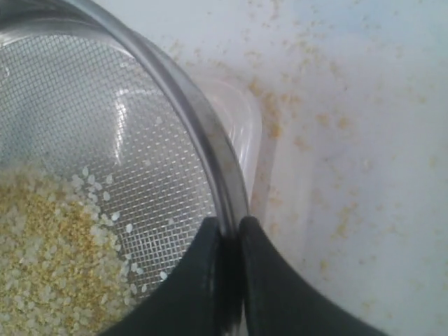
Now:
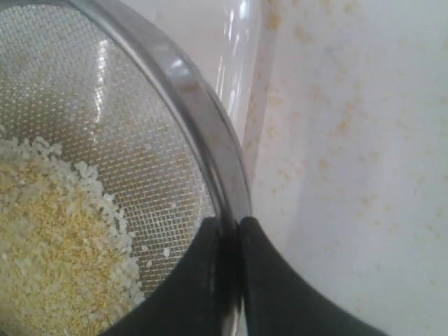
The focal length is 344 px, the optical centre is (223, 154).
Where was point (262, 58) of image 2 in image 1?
[265, 163]
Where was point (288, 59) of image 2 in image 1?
[290, 165]
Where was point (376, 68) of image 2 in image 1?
[373, 178]
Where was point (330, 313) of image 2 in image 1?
on the gripper
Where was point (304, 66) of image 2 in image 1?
[305, 172]
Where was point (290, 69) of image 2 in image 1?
[292, 174]
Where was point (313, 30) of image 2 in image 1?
[312, 141]
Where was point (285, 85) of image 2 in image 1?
[287, 189]
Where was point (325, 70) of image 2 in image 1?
[325, 177]
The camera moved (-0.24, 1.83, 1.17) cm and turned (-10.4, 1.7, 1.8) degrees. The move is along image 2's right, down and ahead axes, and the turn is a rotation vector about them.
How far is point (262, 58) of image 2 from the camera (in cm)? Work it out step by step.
In image 1: (265, 163)
Lens distortion: small
With the camera's turn undone = (265, 163) rotated by (10.4, -1.7, -1.8) degrees = (254, 99)
Shift in y = 99 - 58 = 41 px
Pixels from centre = 99 - 154 = -55 px
Depth = (focal length * move down - pixels from centre * move ahead) / shift = (344 * 1.83 - (-55) * 1.17) / 41 = (629.52 - (-64.35)) / 41 = 693.87 / 41 = 16.9 cm
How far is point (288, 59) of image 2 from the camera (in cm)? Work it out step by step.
In image 1: (290, 165)
Lens distortion: small
With the camera's turn undone = (290, 165) rotated by (10.4, -1.7, -1.8) degrees = (279, 100)
Shift in y = 100 - 59 = 41 px
Pixels from centre = 100 - 154 = -54 px
Depth = (focal length * move down - pixels from centre * move ahead) / shift = (344 * 1.83 - (-54) * 1.17) / 41 = (629.52 - (-63.18)) / 41 = 692.7 / 41 = 16.9 cm
